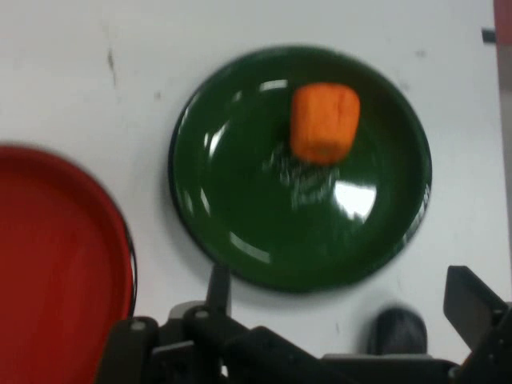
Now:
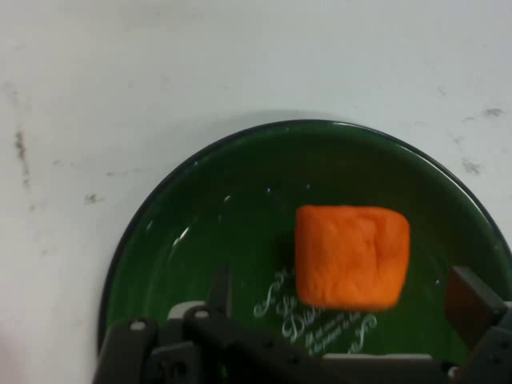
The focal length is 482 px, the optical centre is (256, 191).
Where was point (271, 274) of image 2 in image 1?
[274, 143]
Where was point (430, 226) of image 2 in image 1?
[376, 117]
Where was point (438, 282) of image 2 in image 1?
[380, 151]
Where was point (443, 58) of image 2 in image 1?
[390, 18]
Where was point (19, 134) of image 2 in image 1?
[110, 52]
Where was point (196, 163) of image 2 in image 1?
[229, 69]
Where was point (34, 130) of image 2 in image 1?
[119, 50]
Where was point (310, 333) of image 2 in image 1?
[298, 178]
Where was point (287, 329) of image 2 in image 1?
[283, 174]
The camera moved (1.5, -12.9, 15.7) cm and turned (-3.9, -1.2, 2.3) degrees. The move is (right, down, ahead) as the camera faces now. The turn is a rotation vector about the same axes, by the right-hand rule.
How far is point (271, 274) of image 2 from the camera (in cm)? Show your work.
Same point in image 1: (274, 143)
Lens distortion: small
Without the rotation = (274, 143) rotated by (3.9, 1.2, -2.3) degrees = (282, 109)
Parallax in y = 109 − 274 = -165 px
Pixels from centre = 109 − 191 = -82 px
Depth = (focal length × move down − pixels from centre × move ahead) / parallax = (482 × (-12.9) − (-82) × 15.7) / (-165) = (-6217.8 − (-1287.4)) / (-165) = -4930.4 / (-165) = 29.9 cm
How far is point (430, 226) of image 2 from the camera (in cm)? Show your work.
Same point in image 1: (376, 117)
Lens distortion: small
Without the rotation = (376, 117) rotated by (3.9, 1.2, -2.3) degrees = (385, 77)
Parallax in y = 77 − 226 = -149 px
Pixels from centre = 77 − 191 = -114 px
Depth = (focal length × move down − pixels from centre × move ahead) / parallax = (482 × (-12.9) − (-114) × 15.7) / (-149) = (-6217.8 − (-1789.8)) / (-149) = -4428 / (-149) = 29.7 cm
